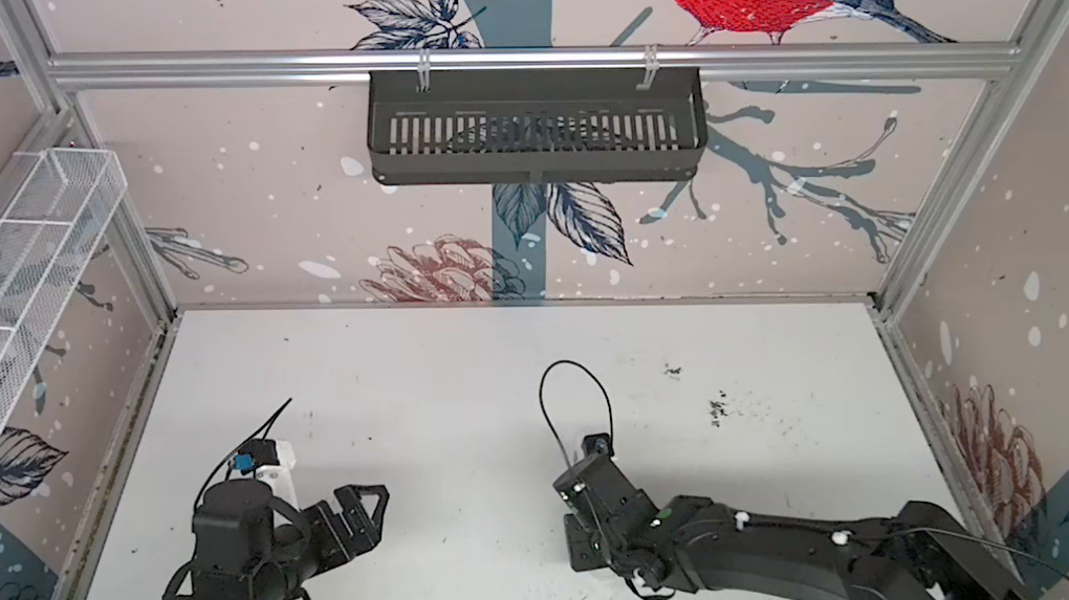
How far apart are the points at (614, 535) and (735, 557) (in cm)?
14.0
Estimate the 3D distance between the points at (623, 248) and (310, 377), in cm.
53.5
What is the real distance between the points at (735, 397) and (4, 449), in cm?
96.6
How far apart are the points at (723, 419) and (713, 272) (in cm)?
27.4
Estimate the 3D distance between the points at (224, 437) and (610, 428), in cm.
57.5
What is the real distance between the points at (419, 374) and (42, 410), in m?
0.507
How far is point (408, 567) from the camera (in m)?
0.953
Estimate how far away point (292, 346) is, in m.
1.219
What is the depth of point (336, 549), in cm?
73.5
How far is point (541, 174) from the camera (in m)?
0.928
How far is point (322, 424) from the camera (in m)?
1.107
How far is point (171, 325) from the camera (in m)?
1.281
